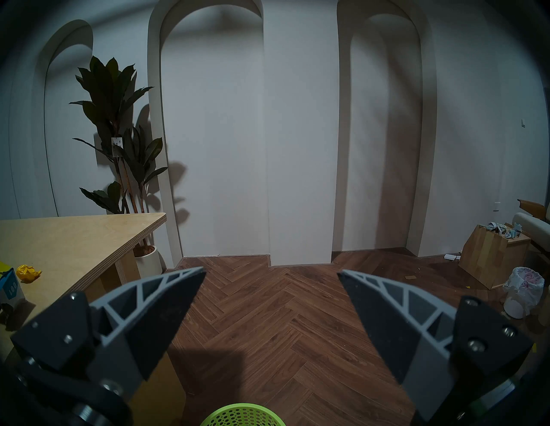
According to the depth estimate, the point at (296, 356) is 0.9 m from the camera.
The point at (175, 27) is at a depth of 1.3 m.
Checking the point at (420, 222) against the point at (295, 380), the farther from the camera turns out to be the point at (420, 222).
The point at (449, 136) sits 1.4 m from the camera.
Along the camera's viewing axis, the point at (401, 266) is 1.6 m out.
